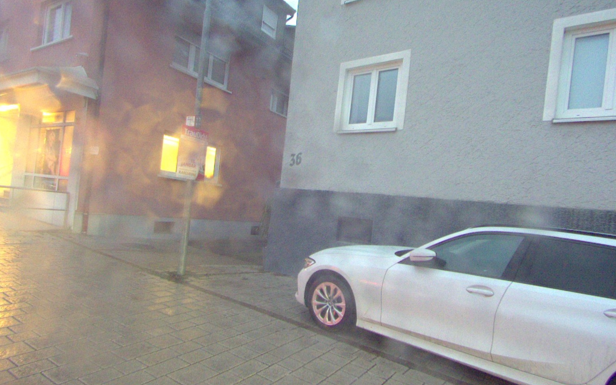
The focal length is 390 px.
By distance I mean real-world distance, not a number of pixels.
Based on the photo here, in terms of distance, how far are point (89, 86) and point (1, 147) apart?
5.89m

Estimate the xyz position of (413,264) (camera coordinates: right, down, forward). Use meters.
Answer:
(1.04, 0.68, 3.80)

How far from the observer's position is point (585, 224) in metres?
4.71

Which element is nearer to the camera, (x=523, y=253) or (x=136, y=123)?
(x=523, y=253)

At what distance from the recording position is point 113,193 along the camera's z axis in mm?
10221

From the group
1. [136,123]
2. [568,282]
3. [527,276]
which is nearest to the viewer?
[568,282]

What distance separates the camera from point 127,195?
10.6 m

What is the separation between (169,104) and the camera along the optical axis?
37.8 feet

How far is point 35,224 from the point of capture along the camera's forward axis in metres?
9.75

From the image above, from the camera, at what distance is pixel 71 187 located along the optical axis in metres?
9.49

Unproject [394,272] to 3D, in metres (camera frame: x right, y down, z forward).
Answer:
(0.87, 0.79, 3.90)

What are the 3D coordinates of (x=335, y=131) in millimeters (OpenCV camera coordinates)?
(498, -1095, 7276)

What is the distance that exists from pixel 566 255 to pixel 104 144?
10190 millimetres

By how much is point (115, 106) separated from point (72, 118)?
7.67 ft

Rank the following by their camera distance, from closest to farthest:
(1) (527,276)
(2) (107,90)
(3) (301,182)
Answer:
(1) (527,276) → (3) (301,182) → (2) (107,90)

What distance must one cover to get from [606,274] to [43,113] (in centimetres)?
1279

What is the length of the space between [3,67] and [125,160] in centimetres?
632

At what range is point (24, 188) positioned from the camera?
1106cm

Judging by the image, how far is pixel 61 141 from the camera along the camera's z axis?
9.97 meters

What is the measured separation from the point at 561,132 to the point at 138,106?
986cm

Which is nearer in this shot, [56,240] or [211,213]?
[56,240]

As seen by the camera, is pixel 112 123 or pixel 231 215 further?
pixel 231 215

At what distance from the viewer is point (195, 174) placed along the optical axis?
6.49 meters
